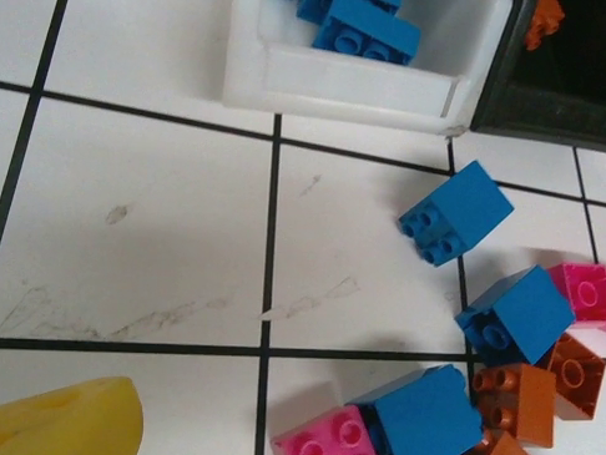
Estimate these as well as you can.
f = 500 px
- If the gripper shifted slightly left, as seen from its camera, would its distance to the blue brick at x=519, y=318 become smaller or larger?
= larger
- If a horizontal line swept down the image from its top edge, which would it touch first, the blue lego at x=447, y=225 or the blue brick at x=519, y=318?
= the blue lego
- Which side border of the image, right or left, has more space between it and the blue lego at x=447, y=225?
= left
